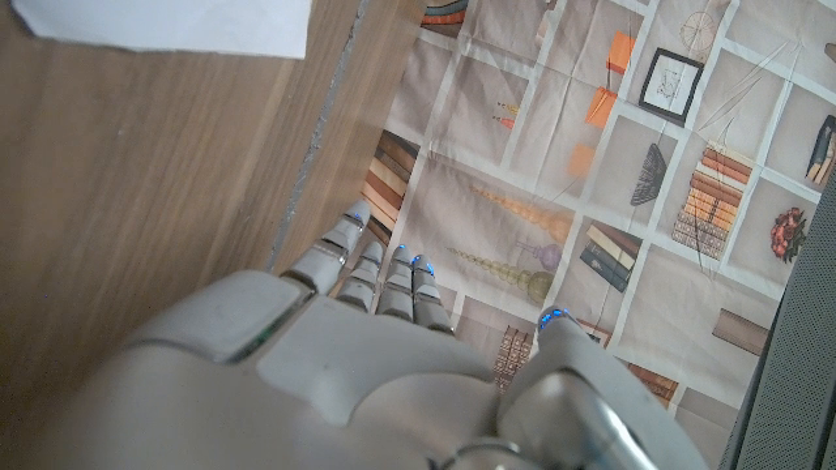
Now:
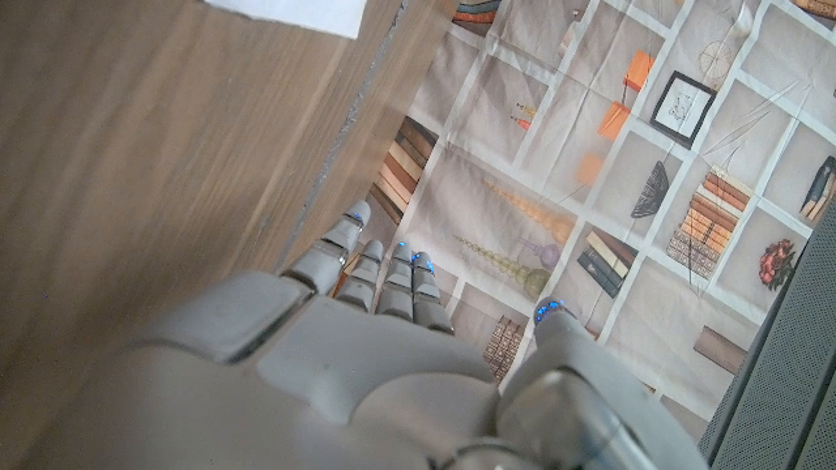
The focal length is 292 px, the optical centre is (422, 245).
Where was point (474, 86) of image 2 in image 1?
[451, 90]
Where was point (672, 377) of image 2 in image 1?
[693, 367]
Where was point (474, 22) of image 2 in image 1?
[444, 24]
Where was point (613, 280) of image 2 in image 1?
[619, 273]
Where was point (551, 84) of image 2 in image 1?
[531, 77]
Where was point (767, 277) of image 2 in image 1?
[780, 249]
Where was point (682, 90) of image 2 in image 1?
[668, 67]
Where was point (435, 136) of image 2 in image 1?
[416, 147]
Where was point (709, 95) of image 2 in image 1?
[697, 69]
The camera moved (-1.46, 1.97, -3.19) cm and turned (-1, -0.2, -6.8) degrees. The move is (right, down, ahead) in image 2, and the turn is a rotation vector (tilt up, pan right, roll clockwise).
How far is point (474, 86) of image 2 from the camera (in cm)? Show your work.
In image 1: (451, 90)
Lens distortion: small, but non-square pixels can throw off triangulation
Depth by eye ~ 56.8 cm
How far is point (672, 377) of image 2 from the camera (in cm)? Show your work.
In image 1: (693, 367)
Lens distortion: small, but non-square pixels can throw off triangulation
Depth by eye ~ 59.8 cm
